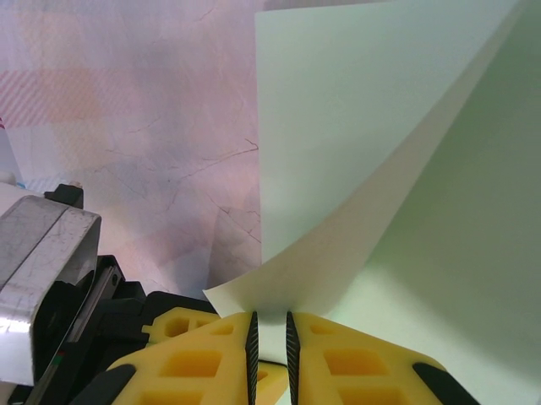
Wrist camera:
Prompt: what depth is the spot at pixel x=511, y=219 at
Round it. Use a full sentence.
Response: The spot at pixel x=511, y=219 appears at a camera distance of 8 centimeters.

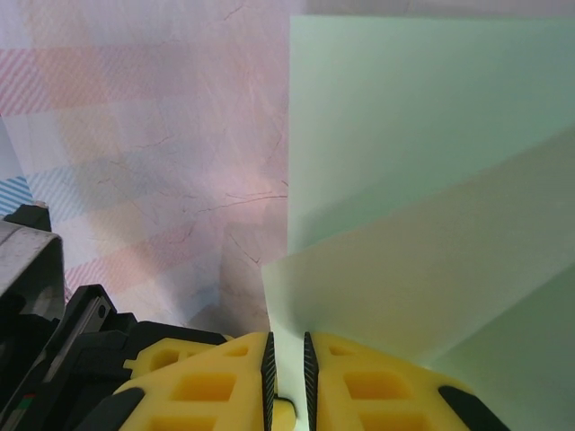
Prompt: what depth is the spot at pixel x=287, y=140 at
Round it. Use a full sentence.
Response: The spot at pixel x=287, y=140 appears at a camera distance of 10 centimeters.

